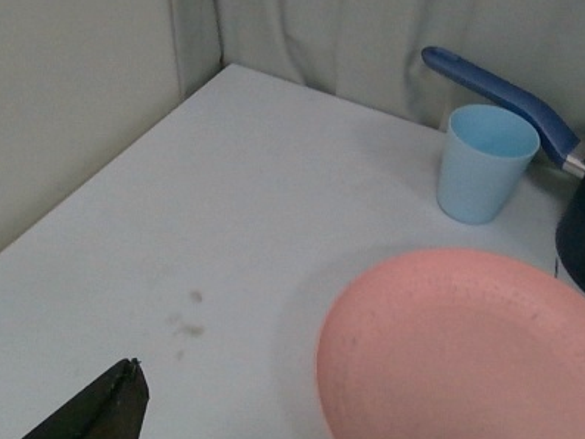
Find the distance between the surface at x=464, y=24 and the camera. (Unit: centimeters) ~52 cm
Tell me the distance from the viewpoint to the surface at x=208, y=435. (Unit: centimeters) ~36 cm
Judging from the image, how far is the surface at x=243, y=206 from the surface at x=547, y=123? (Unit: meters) ~0.27 m
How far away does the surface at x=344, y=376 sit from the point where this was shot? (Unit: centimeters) ~39 cm
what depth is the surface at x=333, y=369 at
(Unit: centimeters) ~39 cm
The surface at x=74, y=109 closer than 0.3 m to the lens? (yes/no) no
